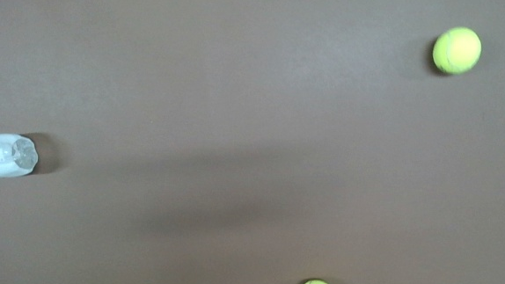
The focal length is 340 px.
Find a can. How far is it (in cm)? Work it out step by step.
Position in the image: (17, 156)
Edge pixels: (19, 134), (19, 176)
Size in the image = 176 - 134 = 42 px
True size ~ 7.2 cm
Distance from the camera = focal length * true size / size in the image = 340 * 7.2 / 42 = 58.3 cm
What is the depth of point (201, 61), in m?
0.574
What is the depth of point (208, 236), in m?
0.654
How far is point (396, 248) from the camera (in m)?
0.648
